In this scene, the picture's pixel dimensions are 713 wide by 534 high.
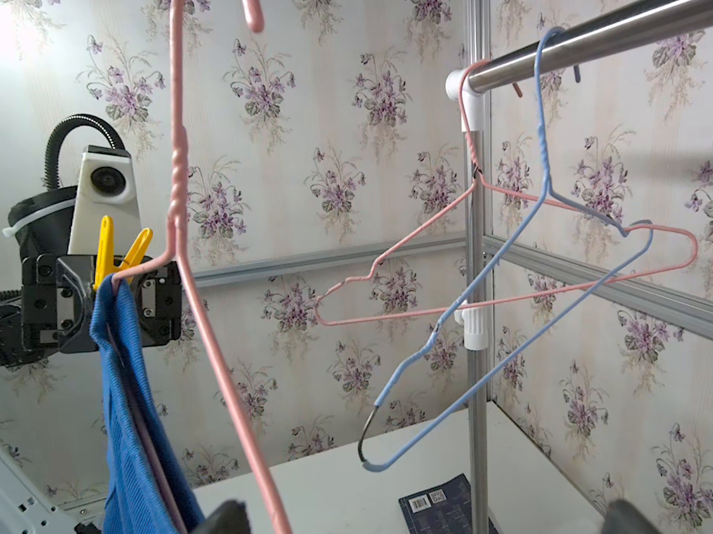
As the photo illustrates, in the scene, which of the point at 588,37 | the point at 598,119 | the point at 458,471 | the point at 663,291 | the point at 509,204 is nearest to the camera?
the point at 588,37

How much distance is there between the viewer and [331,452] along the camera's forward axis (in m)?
0.919

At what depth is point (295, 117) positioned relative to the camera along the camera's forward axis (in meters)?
0.854

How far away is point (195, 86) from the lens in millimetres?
810

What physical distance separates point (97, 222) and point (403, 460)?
0.703 m

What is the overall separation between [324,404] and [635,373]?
652 millimetres

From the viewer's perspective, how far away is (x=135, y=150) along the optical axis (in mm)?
810

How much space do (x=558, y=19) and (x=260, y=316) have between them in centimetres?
75.5

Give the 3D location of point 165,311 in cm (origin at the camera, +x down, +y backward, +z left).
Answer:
(3.5, -37.8, 15.3)

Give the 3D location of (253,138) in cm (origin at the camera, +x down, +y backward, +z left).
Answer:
(-22.5, -84.7, 18.5)

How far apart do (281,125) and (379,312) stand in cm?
41.9

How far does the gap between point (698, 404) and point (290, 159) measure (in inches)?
30.65

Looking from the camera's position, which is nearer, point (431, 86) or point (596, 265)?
point (596, 265)

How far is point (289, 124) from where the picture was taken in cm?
85.3

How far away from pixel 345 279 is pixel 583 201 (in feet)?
1.639

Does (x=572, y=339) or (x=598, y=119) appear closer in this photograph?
(x=598, y=119)

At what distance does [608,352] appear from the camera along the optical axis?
0.648 meters

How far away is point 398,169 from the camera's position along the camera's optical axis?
916mm

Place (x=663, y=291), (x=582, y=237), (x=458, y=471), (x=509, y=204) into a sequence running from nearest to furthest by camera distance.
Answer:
(x=663, y=291), (x=582, y=237), (x=458, y=471), (x=509, y=204)

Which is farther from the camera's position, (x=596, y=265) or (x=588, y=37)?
(x=596, y=265)

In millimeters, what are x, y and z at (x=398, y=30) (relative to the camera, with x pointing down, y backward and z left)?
(-437, -855, -91)

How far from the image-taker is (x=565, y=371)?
764 millimetres

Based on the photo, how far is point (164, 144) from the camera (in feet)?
2.681
